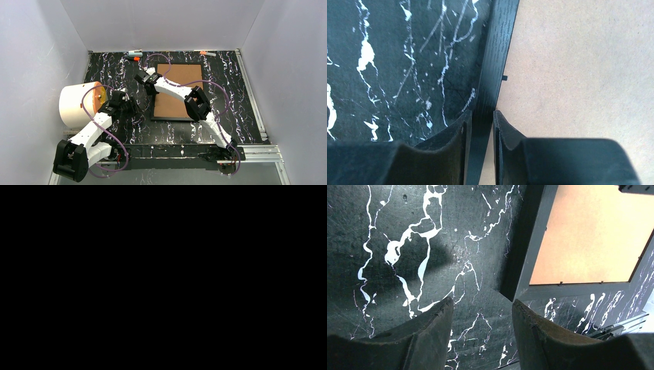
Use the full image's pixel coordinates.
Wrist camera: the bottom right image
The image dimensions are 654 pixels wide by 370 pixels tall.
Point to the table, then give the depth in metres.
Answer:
(359, 231), 0.131 metres

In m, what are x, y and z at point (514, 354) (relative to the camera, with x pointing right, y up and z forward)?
(0.040, -0.128, 0.304)

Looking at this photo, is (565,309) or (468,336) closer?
(468,336)

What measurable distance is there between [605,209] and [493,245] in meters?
0.198

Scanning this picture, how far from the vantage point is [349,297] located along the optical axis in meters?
0.143

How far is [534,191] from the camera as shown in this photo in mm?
192

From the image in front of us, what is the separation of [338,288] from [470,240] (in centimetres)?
11.7

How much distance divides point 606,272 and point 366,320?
0.398m

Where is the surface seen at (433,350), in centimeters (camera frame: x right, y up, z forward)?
(-2.9, -3.7, 9.2)

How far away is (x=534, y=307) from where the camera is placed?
0.930ft

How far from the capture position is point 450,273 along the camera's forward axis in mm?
184

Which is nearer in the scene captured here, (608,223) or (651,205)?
(608,223)

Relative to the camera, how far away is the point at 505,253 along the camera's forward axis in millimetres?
213

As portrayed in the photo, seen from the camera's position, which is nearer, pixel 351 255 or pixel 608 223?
pixel 351 255

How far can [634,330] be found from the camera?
656mm

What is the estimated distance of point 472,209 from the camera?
171mm

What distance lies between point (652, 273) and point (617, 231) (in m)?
0.320

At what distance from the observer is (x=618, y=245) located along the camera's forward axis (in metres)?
0.352
